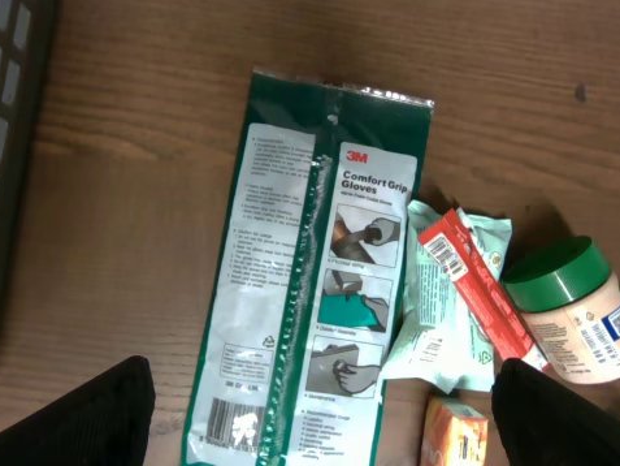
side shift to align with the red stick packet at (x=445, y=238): 8.4 cm right
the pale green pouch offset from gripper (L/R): 8.3 cm right
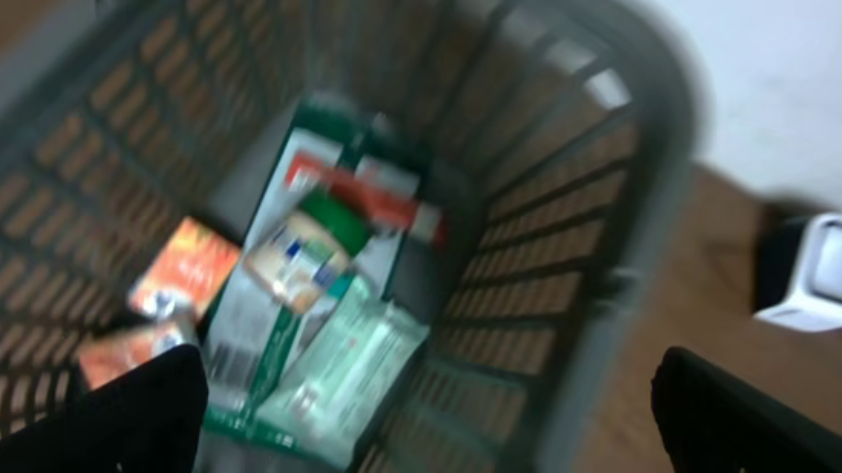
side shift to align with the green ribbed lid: 7.9 cm left
